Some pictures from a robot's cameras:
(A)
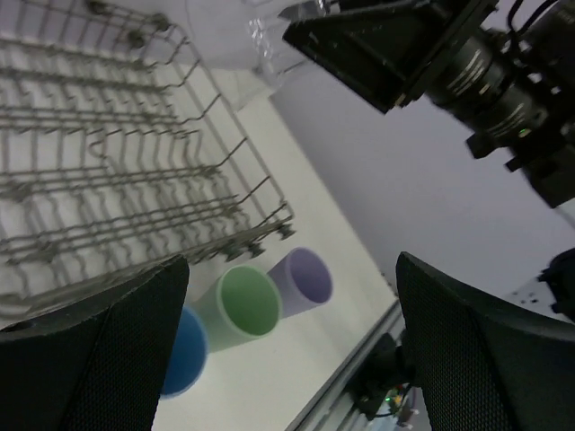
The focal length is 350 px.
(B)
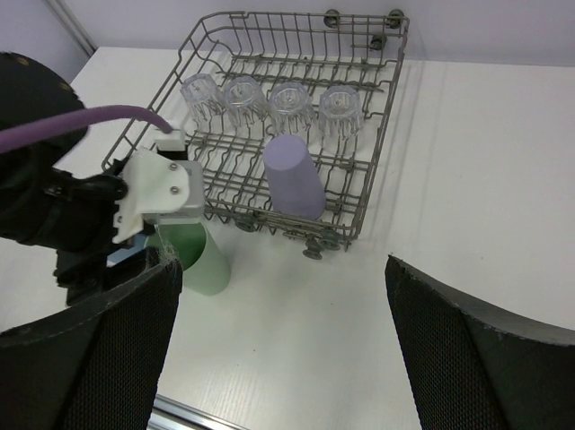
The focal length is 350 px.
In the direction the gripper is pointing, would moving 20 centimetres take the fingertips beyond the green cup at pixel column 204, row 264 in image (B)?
Yes.
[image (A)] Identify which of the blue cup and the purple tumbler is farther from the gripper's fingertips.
The purple tumbler.
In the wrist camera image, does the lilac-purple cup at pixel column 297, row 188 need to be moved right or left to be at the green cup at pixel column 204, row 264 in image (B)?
Left.
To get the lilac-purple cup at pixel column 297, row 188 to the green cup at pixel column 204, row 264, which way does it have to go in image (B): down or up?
Down.
